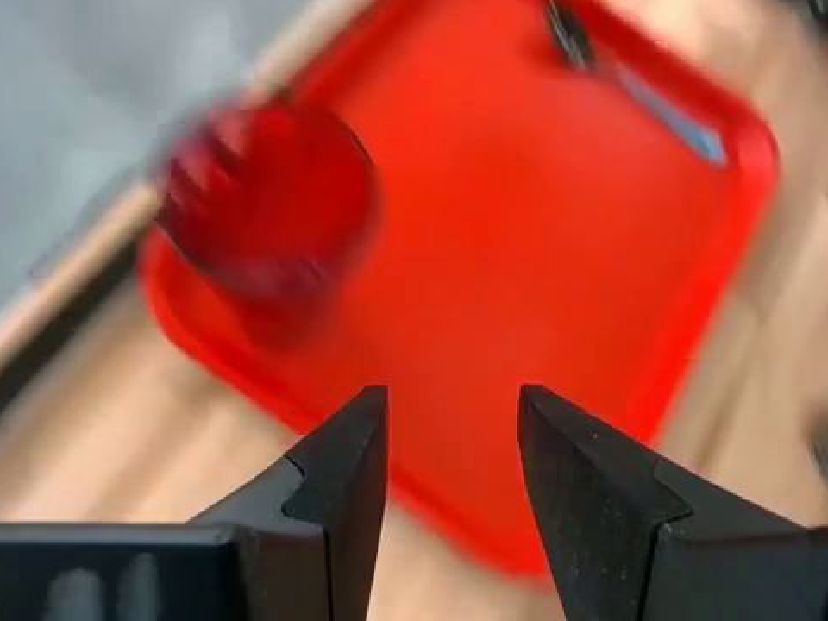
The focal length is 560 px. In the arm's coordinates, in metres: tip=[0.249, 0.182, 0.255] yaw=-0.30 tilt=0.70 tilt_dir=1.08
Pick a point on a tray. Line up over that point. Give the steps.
Tray: pixel (575, 183)
Going straight down, the gripper lands at: (363, 480)
Offset right in the picture ≈ 0.170 m
Offset up in the picture ≈ 0.237 m
Picture right, in the arm's axes = (cos(yaw), sin(yaw)) = (cos(-0.30), sin(-0.30)) = (0.955, -0.296)
Picture up, in the arm's axes = (-sin(yaw), cos(yaw)) = (0.296, 0.955)
Move = offset right * picture right + offset up * picture up = 0.170 * (0.955, -0.296) + 0.237 * (0.296, 0.955) = (0.233, 0.176) m
New position = tip + move = (0.249, 0.182) + (0.233, 0.176) = (0.482, 0.358) m
Distance to move = sqrt(0.233^2 + 0.176^2) = 0.292 m
Lined up to begin with (within 0.02 m)? 0.292 >= 0.02, so no
